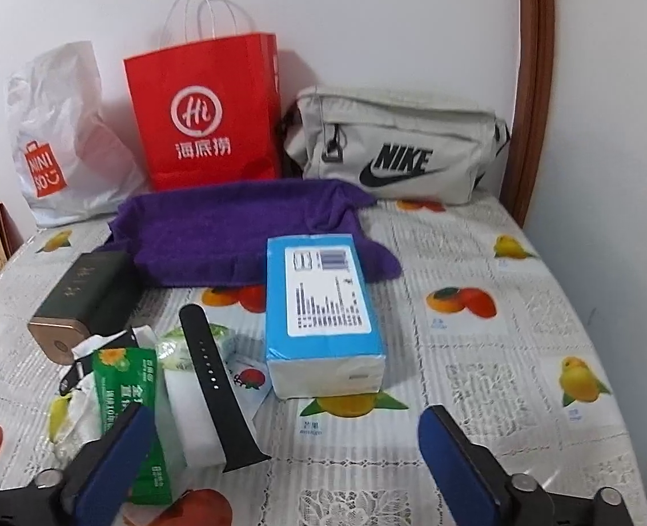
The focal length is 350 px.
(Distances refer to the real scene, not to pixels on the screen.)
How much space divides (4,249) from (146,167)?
566 mm

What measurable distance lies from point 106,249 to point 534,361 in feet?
1.733

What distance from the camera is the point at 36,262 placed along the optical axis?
1.457ft

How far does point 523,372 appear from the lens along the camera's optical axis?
29.5 centimetres

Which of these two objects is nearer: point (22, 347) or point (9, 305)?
point (22, 347)

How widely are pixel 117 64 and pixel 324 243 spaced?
577 millimetres

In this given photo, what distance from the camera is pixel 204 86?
477 mm

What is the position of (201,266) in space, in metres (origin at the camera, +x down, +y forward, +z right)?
(0.003, 0.372, -0.134)

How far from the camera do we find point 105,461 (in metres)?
0.064

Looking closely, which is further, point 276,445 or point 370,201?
point 370,201

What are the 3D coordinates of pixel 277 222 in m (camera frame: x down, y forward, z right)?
(-0.058, 0.498, -0.065)

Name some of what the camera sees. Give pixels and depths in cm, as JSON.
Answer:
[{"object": "blue tissue pack", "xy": [321, 310], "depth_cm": 27.8}, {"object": "white block", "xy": [193, 413], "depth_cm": 20.9}, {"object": "green packet", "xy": [124, 385], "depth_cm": 22.3}, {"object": "purple towel", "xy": [238, 231], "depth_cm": 48.3}, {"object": "black watch strap", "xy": [216, 385], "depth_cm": 22.2}]

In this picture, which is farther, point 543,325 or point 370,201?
point 370,201

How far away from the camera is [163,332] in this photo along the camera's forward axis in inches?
13.09

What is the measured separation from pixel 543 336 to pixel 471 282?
111mm

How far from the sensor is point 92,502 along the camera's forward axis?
5.3cm

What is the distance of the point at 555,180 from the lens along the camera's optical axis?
1.869ft

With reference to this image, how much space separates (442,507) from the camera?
0.642 feet
